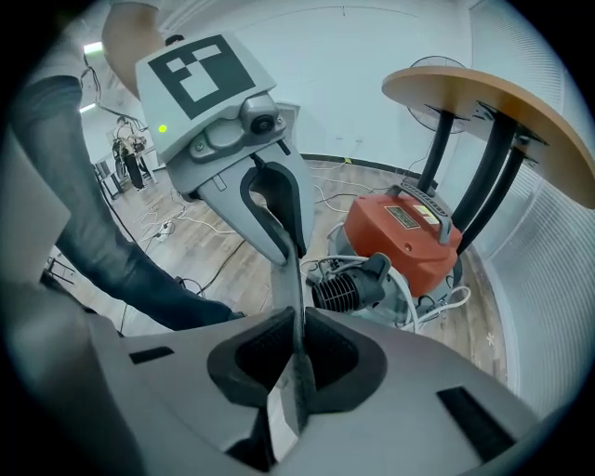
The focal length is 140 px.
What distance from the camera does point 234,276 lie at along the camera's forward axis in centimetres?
62.1

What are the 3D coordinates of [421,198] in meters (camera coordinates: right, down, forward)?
(0.198, -0.066, 0.183)

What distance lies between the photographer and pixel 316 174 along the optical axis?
1.466m

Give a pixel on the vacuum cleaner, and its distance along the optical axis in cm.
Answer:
(410,232), 17.8 cm

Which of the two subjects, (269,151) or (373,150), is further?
(373,150)

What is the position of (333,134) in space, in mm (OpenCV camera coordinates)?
(427, -1373, 1563)

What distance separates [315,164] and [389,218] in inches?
70.89

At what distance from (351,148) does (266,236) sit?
2.061m

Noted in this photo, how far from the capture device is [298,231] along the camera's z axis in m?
0.133

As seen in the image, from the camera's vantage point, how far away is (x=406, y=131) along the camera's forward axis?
120.1cm

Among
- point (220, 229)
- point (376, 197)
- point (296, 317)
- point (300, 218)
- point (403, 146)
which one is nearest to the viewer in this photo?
point (296, 317)

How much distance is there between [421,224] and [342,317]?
0.224 m

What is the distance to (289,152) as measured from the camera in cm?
11.7

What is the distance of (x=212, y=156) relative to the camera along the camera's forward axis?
3.26 inches

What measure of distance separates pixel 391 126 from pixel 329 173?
101.0 centimetres

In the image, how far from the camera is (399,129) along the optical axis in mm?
1226

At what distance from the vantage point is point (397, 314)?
7.70 inches

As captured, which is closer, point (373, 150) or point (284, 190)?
point (284, 190)
